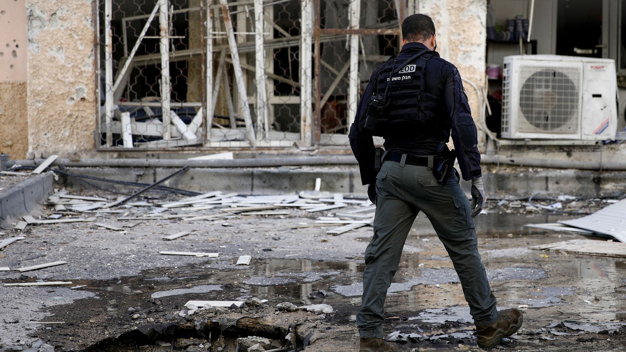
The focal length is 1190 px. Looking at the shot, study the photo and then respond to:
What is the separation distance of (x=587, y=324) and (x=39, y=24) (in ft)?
37.7

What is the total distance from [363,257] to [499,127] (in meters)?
9.42

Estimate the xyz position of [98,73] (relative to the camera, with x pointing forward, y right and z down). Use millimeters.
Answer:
(16797, -3029, -1442)

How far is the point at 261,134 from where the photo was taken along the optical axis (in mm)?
17516

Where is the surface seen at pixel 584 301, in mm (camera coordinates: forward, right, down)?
(7391, 1685, 782)

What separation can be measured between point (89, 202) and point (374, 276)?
31.8ft

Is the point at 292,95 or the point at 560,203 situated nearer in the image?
the point at 560,203

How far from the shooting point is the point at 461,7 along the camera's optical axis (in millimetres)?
16797

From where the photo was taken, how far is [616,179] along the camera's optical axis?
16.6 m

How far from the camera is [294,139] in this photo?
17.7 metres

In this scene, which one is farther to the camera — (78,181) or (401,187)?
(78,181)

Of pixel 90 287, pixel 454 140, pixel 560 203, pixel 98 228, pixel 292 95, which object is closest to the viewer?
pixel 454 140

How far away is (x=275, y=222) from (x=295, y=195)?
293 centimetres

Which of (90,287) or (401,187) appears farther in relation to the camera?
(90,287)

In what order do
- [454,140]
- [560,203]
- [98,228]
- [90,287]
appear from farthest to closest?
1. [560,203]
2. [98,228]
3. [90,287]
4. [454,140]

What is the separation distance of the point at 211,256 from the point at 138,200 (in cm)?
564

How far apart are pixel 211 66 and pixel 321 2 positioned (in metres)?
2.83

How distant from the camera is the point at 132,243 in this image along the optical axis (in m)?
11.0

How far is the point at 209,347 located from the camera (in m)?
6.89

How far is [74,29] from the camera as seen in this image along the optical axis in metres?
16.5

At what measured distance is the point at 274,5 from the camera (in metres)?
18.2

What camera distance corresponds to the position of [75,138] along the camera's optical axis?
55.0ft

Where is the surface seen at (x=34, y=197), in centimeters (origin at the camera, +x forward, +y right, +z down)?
(1387, -324, 25)
